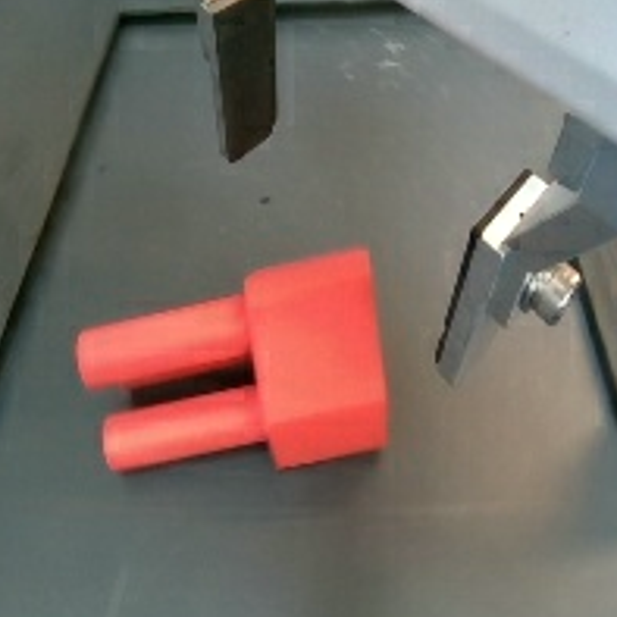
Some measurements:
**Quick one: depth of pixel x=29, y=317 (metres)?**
0.221

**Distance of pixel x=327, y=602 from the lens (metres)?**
0.159

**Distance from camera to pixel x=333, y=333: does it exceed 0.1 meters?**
Yes

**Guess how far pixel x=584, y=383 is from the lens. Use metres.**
0.192

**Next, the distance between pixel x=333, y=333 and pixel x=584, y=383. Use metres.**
0.109

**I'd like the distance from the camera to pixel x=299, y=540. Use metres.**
0.170

